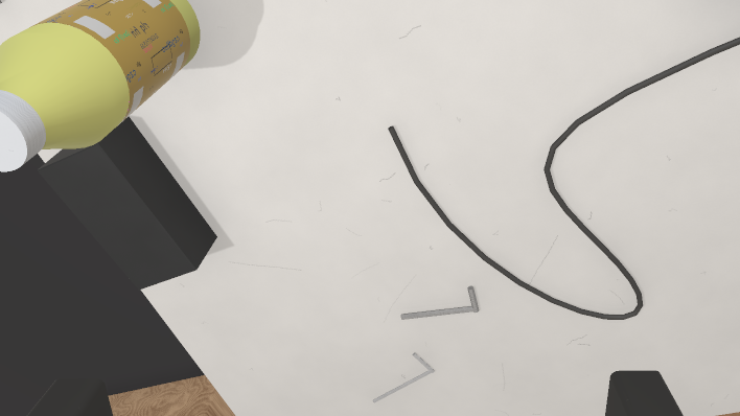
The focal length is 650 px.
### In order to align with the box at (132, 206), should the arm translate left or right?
left

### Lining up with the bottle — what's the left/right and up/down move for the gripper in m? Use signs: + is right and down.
-0.133, -0.016

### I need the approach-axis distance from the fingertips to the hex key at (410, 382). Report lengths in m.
0.340

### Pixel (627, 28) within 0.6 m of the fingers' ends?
yep

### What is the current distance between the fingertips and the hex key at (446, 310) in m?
0.372

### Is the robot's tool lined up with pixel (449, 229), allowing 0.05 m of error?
nope

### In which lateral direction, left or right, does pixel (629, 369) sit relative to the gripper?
right

